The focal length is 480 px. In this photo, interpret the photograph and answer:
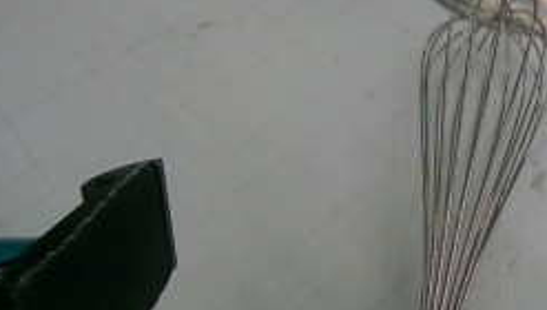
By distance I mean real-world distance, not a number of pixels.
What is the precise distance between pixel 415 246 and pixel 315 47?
0.128 m

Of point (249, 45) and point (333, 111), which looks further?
point (249, 45)

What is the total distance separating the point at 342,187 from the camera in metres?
0.211

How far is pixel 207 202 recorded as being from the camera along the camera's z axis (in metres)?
0.218

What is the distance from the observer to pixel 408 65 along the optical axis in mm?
248

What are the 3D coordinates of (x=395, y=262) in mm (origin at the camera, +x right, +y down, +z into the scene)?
(49, 43, 187)

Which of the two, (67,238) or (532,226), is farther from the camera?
(532,226)

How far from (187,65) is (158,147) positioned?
55 millimetres

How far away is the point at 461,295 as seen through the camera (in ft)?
0.574

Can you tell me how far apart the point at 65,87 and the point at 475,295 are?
230 millimetres

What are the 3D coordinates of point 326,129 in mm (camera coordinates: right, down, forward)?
(26, -12, 231)

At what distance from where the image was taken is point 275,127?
0.778ft

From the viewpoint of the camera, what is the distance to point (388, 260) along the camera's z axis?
0.618 ft

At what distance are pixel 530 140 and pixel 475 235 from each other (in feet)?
0.191

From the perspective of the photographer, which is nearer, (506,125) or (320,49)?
(506,125)

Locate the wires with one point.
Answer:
[486,145]

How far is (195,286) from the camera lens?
196 millimetres

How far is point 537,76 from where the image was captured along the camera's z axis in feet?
0.753
